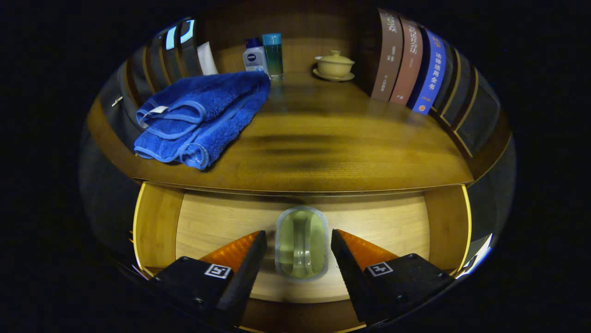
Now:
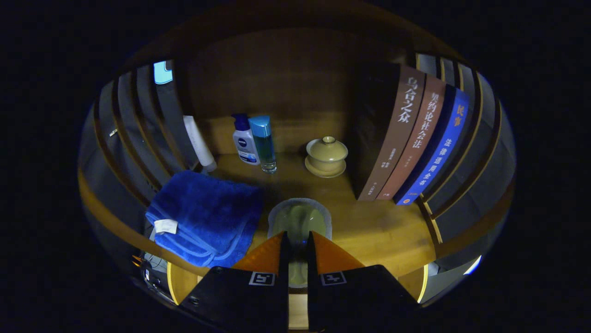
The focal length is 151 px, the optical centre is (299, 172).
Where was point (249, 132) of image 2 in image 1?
[259, 47]
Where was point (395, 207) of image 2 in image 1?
[413, 113]
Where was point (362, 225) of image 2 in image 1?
[382, 116]
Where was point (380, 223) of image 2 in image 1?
[401, 119]
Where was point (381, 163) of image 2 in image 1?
[386, 57]
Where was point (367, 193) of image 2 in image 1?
[379, 89]
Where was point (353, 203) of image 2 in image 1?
[367, 99]
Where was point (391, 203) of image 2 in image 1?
[407, 109]
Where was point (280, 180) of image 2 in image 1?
[287, 85]
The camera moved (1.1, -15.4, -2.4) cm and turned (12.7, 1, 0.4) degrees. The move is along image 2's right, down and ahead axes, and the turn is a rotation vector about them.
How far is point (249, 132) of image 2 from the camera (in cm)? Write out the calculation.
Same point in image 1: (259, 47)
Lens distortion: too large to triangulate
Depth by eye ≈ 28.0 cm
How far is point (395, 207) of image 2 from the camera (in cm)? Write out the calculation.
Same point in image 1: (413, 113)
Lens distortion: too large to triangulate
Depth by eye ≈ 24.3 cm
